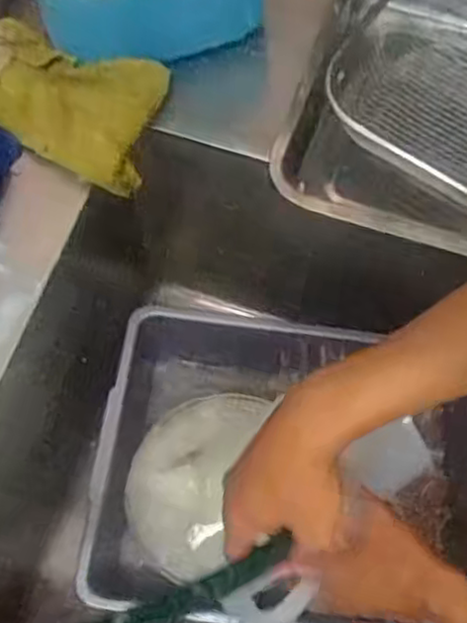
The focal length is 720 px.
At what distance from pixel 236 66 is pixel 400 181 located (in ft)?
0.598

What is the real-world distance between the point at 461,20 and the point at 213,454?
0.459 metres

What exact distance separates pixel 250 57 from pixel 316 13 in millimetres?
123

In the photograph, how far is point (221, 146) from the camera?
25.03 inches

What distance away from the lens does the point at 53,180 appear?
2.028 ft

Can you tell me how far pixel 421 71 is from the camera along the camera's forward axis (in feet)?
2.137

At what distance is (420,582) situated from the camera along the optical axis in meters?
0.470

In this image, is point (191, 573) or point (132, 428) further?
point (132, 428)

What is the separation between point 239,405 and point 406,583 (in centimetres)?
29.0

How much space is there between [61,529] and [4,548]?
0.064m

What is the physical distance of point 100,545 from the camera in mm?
739

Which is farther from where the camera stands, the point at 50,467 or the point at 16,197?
the point at 50,467

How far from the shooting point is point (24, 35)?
2.041 feet

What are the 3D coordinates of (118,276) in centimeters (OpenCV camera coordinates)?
(-13.6, -4.0, 86.0)

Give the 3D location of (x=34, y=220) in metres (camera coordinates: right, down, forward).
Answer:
(-0.164, -0.074, 0.606)

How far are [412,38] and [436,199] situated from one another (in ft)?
0.548

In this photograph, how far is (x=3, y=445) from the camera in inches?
31.33

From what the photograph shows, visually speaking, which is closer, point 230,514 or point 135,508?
point 230,514

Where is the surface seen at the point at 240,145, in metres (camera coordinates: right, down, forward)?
(0.007, -0.145, 0.641)

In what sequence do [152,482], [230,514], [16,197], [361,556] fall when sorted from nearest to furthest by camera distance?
[230,514] → [361,556] → [16,197] → [152,482]

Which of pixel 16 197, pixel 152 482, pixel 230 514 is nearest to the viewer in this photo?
pixel 230 514

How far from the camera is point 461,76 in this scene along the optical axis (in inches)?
25.90

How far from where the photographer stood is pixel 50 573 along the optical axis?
760mm
